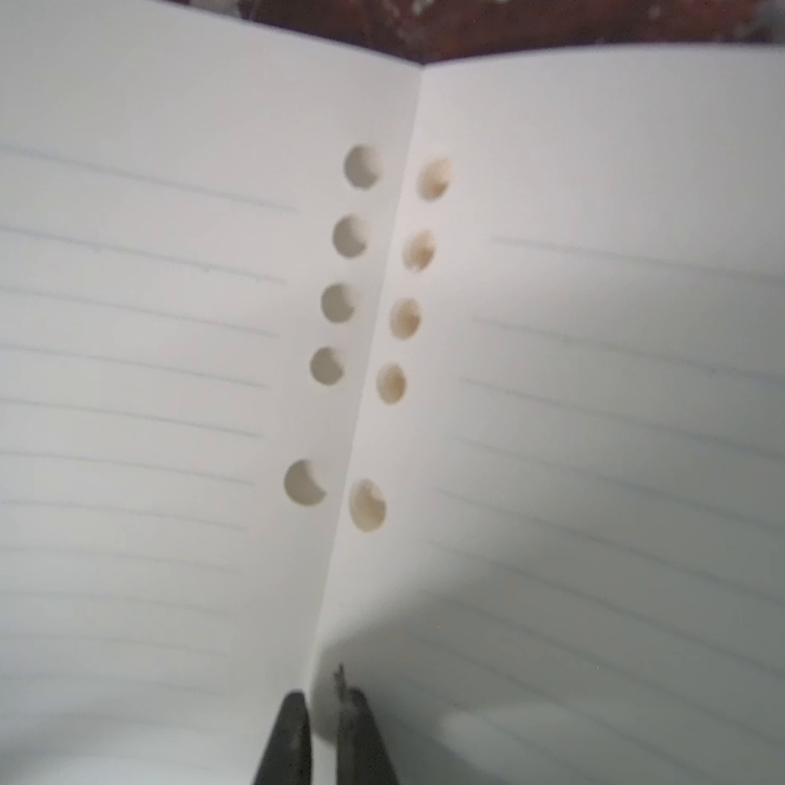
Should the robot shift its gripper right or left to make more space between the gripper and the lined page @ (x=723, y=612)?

left

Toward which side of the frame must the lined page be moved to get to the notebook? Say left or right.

left

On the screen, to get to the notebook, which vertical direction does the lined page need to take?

up

